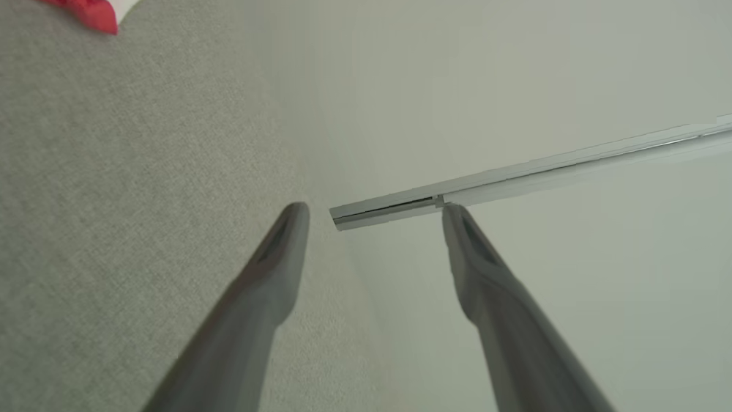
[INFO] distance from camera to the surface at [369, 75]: 0.653 m
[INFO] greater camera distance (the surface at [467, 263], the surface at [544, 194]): The surface at [544, 194]
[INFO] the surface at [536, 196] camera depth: 0.728 m
